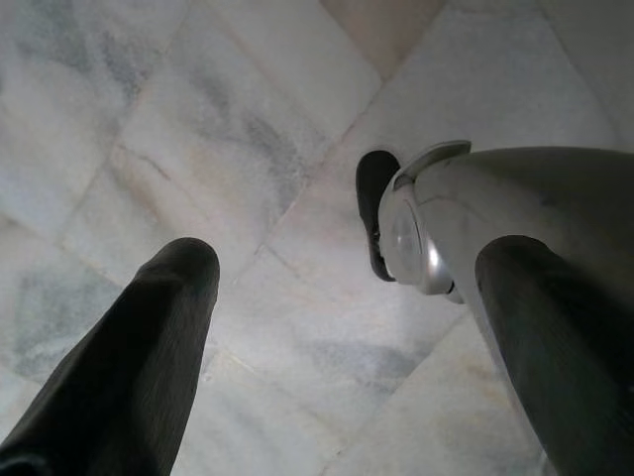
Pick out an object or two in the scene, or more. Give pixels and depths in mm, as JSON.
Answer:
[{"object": "pale tiled floor", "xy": [199, 130], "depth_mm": 584}]

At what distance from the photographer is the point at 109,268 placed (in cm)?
63.5

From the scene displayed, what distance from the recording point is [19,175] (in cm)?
61.5

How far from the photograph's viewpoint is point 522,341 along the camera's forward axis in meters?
0.081

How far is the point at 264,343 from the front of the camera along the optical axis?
0.646m

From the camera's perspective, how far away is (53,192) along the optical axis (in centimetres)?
61.7

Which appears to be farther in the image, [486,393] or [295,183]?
[486,393]

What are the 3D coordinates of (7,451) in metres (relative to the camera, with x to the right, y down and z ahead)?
(-0.038, 0.026, 0.049)

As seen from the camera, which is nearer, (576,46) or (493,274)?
(493,274)

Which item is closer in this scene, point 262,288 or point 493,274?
point 493,274

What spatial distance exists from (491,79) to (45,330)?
793 mm

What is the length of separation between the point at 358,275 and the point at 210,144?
0.292m

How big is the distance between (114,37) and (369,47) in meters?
0.361

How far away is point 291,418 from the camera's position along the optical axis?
66.8 cm

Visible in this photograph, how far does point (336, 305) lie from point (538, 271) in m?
0.556

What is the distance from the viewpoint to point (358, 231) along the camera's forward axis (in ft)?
1.973

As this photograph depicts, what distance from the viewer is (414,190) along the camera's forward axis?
25.2 cm

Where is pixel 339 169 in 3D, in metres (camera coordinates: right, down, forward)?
(0.026, -0.099, 0.583)
